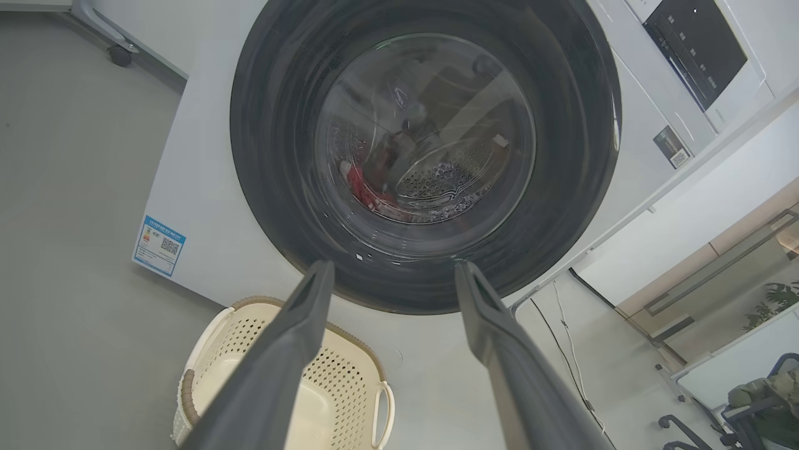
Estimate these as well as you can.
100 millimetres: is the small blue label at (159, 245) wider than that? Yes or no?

no

